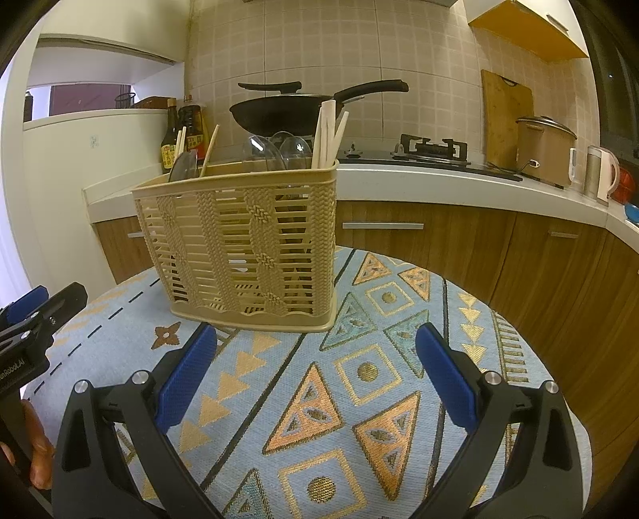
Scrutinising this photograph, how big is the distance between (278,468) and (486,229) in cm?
50.2

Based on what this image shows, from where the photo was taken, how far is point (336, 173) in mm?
161

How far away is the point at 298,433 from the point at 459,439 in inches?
4.55

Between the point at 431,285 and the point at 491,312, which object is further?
the point at 431,285

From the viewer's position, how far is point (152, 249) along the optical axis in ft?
0.662

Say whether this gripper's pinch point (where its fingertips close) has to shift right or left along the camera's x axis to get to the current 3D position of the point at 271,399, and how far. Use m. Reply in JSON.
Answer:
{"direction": "left", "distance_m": 0.036}

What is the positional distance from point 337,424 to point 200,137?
0.970 metres

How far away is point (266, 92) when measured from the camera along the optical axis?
79.0cm

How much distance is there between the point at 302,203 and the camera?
0.166 m

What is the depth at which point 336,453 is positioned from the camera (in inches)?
4.82

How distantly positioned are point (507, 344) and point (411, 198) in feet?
0.894

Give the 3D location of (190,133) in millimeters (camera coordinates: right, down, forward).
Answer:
(-471, -465, 726)

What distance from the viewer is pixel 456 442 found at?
11.5 centimetres

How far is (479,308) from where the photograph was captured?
0.772 ft

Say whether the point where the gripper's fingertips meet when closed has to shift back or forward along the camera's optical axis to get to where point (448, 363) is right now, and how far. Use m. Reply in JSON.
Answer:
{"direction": "back", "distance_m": 0.056}

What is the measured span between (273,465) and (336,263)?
0.260 meters

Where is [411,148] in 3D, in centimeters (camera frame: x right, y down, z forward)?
(27.1, -32.3, 62.5)

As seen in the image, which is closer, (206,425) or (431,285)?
(206,425)

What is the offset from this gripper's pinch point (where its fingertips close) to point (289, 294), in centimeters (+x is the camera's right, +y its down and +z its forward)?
(-2.6, -0.6, 7.9)

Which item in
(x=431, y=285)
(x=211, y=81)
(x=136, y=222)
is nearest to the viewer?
(x=431, y=285)

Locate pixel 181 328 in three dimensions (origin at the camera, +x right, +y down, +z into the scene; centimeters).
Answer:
(-14.6, 7.3, 22.4)

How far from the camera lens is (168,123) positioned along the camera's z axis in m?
0.641

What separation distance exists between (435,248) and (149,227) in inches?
17.79

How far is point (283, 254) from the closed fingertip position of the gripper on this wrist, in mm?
76

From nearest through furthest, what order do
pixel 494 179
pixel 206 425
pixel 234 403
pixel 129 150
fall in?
pixel 206 425, pixel 234 403, pixel 494 179, pixel 129 150

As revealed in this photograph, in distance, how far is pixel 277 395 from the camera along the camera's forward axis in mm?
164
